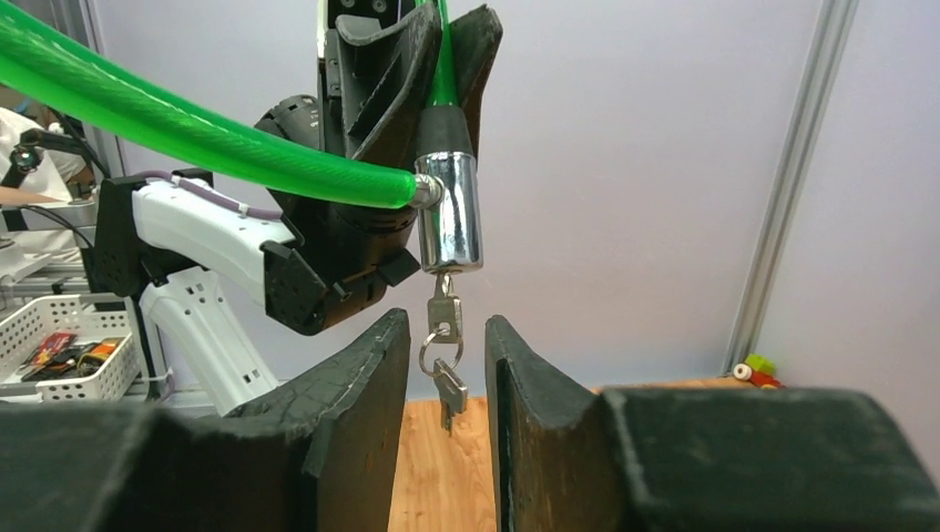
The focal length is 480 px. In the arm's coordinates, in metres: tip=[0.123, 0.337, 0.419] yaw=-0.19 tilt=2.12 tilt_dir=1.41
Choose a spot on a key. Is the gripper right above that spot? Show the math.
Key: at (451, 388)
Spot straight below the gripper: (446, 326)
Offset right in the picture ≈ 0.003 m
Offset up in the picture ≈ 0.012 m, after correcting for the viewing angle (in raw pixels, the point is below the landing spot)
Picture right, in the arm's axes = (cos(yaw), sin(yaw)) = (cos(-0.19), sin(-0.19)) = (0.982, -0.189)
Picture up, in the arm's axes = (-sin(yaw), cos(yaw)) = (0.189, 0.982)
Move = offset right × picture right + offset up × picture up = 0.003 × (0.982, -0.189) + 0.012 × (0.189, 0.982) = (0.005, 0.011) m
Goal = tip + move = (0.123, 0.337) + (0.005, 0.011) = (0.128, 0.348) m
Distance to move = √(0.005² + 0.011²) = 0.012 m
Lined up (within 0.02 m)? 0.012 < 0.02, so yes
